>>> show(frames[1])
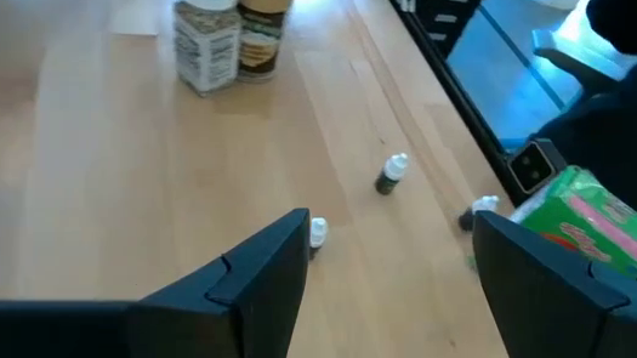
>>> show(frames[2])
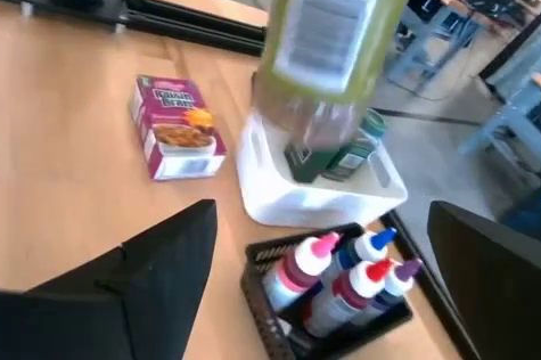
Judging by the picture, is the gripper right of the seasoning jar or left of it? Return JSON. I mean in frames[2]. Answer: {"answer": "left"}
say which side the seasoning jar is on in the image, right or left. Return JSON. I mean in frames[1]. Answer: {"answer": "left"}
